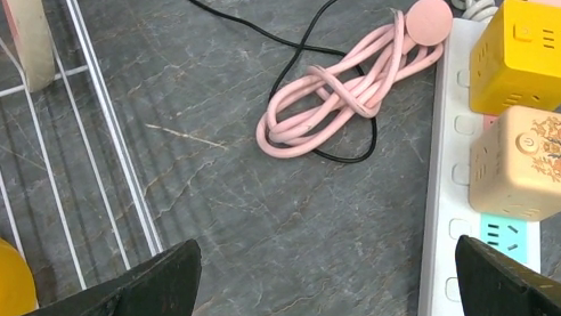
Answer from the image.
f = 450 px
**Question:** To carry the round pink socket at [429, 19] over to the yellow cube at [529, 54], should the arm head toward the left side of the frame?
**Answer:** no

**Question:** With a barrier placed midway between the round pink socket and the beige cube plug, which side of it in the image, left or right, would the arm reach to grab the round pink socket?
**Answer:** left

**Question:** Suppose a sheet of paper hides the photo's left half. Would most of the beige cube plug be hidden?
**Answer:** no

